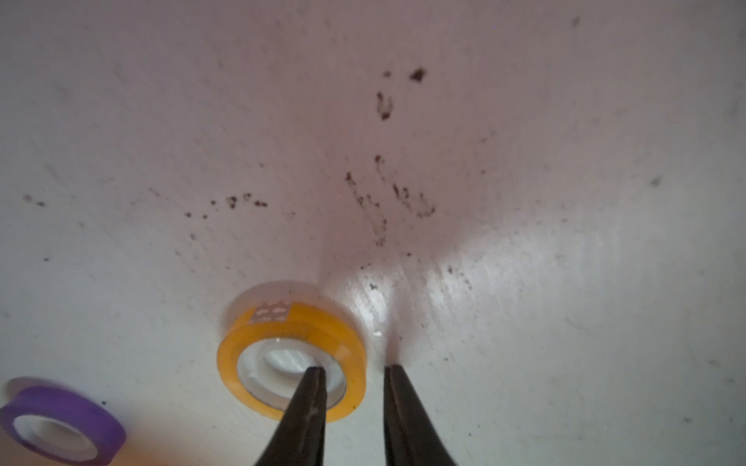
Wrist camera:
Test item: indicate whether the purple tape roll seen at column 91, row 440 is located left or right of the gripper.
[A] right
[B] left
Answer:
[B] left
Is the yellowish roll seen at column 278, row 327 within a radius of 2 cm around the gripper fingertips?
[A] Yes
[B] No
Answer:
[B] No
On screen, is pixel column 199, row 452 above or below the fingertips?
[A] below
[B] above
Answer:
[A] below
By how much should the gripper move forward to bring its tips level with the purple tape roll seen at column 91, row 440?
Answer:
0.9 cm
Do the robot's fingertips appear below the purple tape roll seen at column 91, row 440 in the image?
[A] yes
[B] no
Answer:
[B] no
